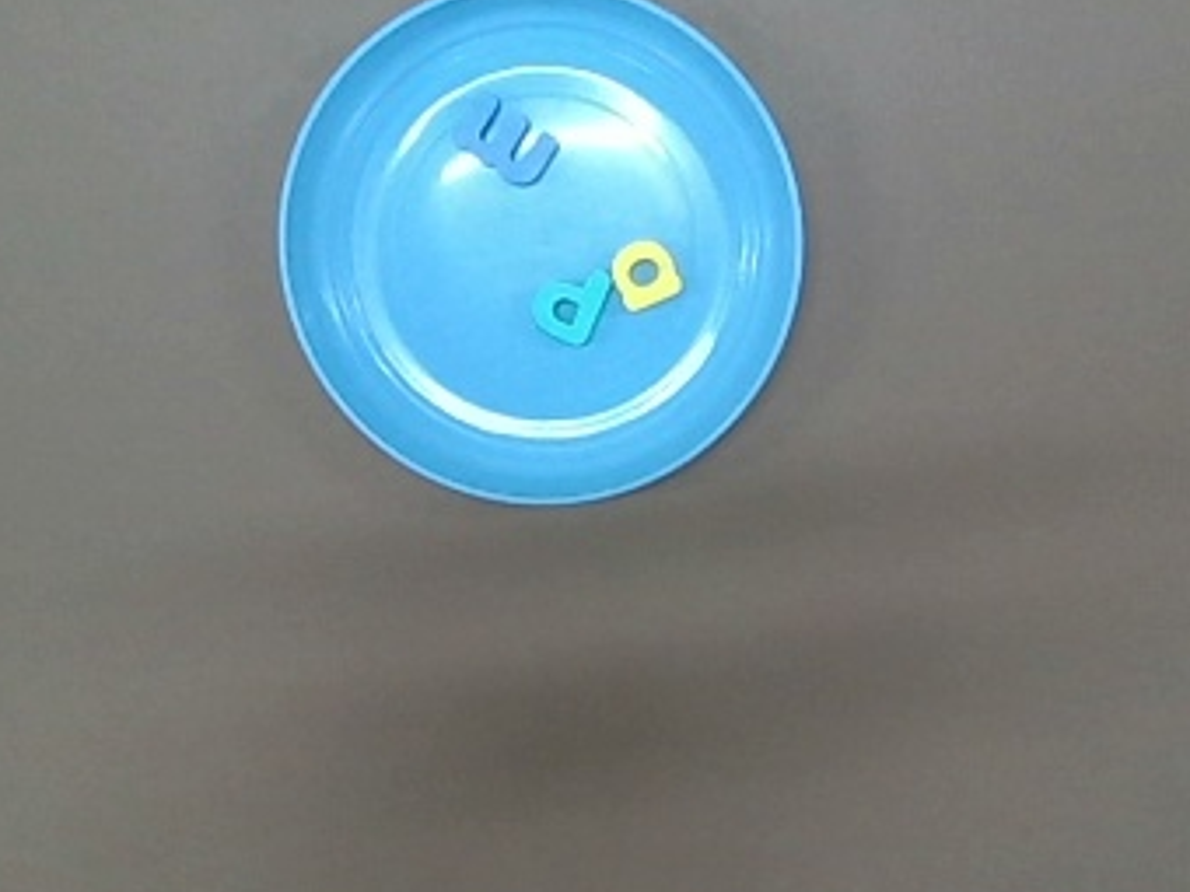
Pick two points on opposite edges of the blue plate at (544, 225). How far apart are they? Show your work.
Actual size ≈ 19.7 cm
Edges: (281, 241), (799, 241)
Apparent size = 799 - 281 = 518 px
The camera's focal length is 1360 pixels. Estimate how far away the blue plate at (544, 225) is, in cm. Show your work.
Distance = focal length · actual size / apparent size = 1360 · 19.7 / 518 = 51.7 cm
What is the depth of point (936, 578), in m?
0.56
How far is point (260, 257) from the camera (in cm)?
53.6
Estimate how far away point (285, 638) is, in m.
0.56
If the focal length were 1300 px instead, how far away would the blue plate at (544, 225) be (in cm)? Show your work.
Distance = focal length · actual size / apparent size = 1300 · 19.7 / 518 = 49.4 cm
